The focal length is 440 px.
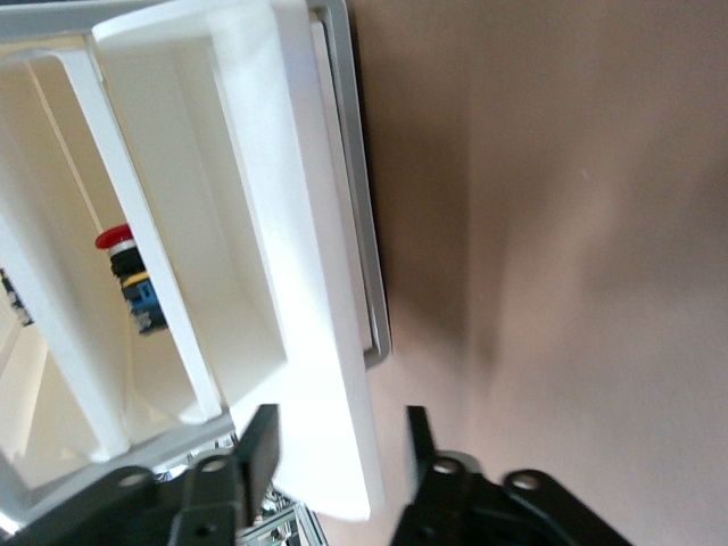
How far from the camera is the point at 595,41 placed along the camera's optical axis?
0.476 ft

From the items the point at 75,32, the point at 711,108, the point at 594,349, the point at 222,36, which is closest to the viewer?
the point at 711,108

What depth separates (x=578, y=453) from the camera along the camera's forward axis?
0.700ft

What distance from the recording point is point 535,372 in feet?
0.734

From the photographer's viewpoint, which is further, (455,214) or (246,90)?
(455,214)

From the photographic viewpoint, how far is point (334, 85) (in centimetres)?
28.9

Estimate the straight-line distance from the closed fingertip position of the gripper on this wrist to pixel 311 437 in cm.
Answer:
8.8

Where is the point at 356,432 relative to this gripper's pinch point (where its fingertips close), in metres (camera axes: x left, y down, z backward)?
(-0.005, 0.010, -0.042)

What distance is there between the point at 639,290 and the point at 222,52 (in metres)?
0.182

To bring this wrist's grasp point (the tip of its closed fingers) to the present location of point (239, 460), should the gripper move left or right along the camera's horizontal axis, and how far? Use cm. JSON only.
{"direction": "left", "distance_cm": 2.5}

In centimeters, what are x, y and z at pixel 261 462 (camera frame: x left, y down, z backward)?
(3.4, 5.8, -13.8)

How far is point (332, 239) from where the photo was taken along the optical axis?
16.4cm

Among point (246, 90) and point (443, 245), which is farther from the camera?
point (443, 245)

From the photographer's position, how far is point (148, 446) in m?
0.308

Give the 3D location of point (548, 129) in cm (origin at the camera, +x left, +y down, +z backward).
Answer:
(-7.1, -5.8, -17.2)

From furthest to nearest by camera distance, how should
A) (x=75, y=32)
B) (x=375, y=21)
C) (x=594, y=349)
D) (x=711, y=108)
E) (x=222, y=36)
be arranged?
(x=375, y=21), (x=75, y=32), (x=594, y=349), (x=222, y=36), (x=711, y=108)

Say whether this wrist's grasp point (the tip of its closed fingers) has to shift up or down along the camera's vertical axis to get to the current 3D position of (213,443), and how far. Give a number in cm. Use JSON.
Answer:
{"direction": "down", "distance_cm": 6.0}

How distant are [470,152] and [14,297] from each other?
0.303 meters

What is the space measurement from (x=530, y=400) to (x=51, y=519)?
8.25 inches

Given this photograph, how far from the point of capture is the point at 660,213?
0.143 metres

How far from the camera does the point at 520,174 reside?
0.193 metres

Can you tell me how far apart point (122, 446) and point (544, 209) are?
1.007 ft

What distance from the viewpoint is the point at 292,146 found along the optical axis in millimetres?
150

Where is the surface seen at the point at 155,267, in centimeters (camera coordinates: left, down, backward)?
(13.1, -0.6, -27.1)

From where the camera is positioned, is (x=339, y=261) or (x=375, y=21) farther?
(x=375, y=21)

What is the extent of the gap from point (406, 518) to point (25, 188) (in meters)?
0.290

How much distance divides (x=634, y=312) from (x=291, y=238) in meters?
0.131
